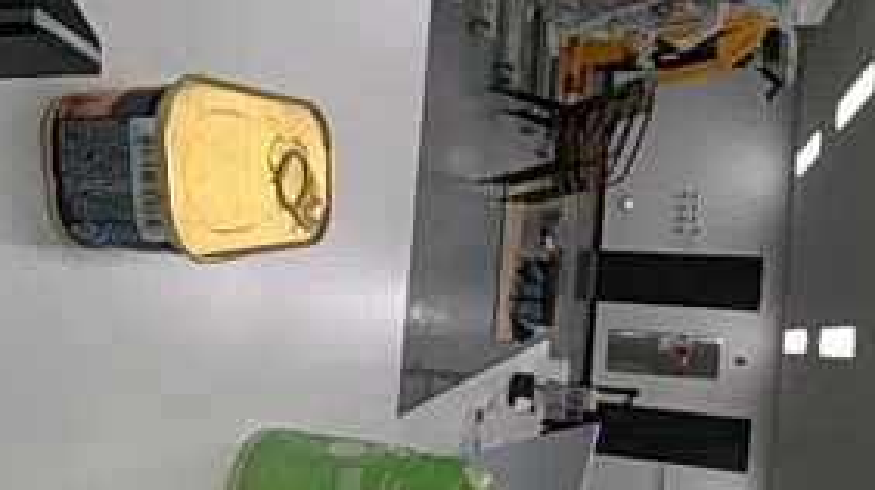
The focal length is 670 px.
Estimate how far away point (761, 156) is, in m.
7.271
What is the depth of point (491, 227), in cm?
413.4
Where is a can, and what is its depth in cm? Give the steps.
Pixel: (187, 162)
Edges: (189, 79), (189, 255)
Apparent size = 255 - 79 = 176 px
Actual size ≈ 5.2 cm
Depth = focal length * actual size / apparent size = 670 * 5.2 / 176 = 19.8 cm
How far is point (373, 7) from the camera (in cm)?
43.0
